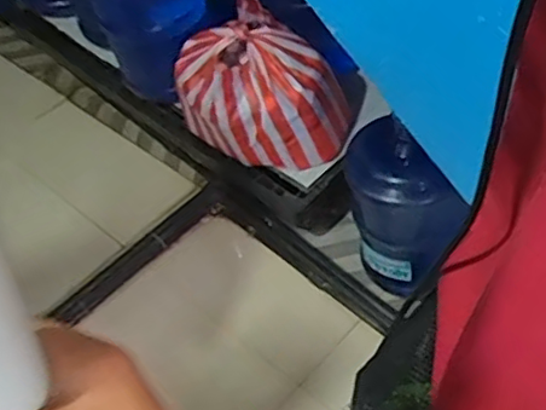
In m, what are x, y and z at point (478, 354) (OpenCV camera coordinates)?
(0.104, 0.076, 0.338)

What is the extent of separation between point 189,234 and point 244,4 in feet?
1.85

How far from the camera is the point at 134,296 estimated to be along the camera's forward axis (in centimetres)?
159.6

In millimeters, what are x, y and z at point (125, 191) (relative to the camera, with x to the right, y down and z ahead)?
(-363, -32, 1847)

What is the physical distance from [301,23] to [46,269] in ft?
2.63

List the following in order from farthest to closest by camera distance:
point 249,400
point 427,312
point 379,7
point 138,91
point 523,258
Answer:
point 138,91 → point 249,400 → point 379,7 → point 427,312 → point 523,258

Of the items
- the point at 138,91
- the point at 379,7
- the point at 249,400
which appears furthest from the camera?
the point at 138,91

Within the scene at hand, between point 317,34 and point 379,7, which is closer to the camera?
point 379,7

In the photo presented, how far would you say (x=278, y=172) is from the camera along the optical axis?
1.61 m

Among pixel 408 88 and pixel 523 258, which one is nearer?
pixel 523 258

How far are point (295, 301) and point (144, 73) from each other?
2.156 ft

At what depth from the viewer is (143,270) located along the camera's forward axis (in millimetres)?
1669

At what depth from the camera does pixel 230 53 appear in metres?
1.53

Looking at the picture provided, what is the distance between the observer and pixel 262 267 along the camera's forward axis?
1.62m

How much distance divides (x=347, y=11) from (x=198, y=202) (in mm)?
956

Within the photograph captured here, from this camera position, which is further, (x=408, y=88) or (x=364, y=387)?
(x=408, y=88)

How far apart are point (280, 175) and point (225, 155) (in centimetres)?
15.0

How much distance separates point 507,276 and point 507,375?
62mm

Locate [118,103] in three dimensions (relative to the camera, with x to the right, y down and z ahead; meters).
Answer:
(-0.431, -0.291, 2.119)

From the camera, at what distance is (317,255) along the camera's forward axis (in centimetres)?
163.0

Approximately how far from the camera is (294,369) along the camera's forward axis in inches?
56.75

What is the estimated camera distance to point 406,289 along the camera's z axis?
1451 mm

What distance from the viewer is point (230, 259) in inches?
64.84
